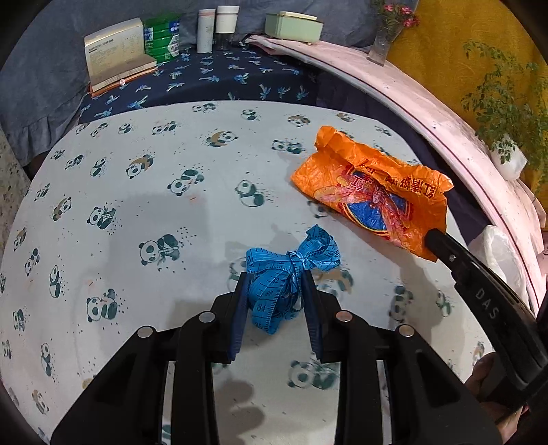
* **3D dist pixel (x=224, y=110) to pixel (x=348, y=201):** 22.1 centimetres
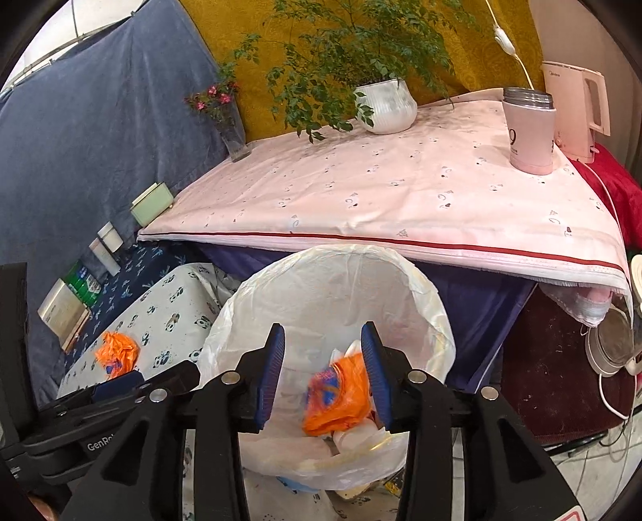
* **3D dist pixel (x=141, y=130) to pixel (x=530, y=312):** 149.8 centimetres
